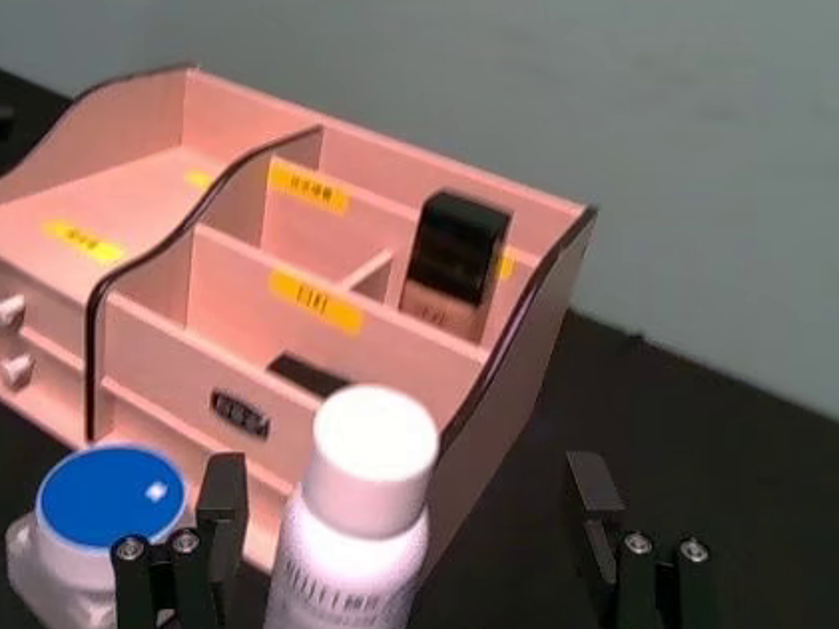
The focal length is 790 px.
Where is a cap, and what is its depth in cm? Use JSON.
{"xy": [377, 440], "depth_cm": 21.2}
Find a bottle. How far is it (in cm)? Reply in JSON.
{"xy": [355, 520], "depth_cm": 20.8}
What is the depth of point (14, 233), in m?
0.393
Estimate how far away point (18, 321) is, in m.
0.383
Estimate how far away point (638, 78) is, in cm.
52.8
